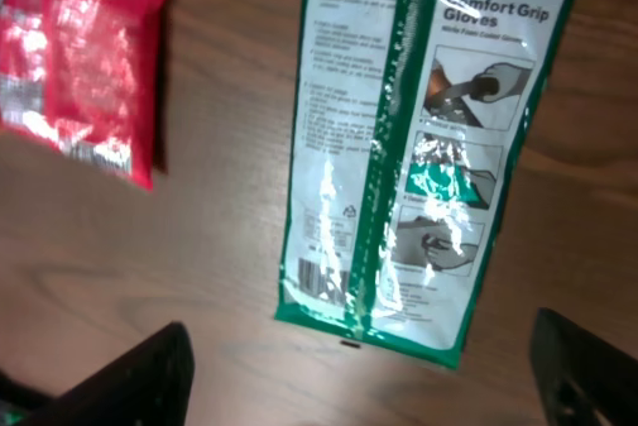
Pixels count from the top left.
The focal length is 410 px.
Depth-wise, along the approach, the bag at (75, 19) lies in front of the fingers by seventeen centimetres.
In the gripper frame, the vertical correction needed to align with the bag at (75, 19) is seven centimetres up.
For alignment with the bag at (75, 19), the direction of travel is left.
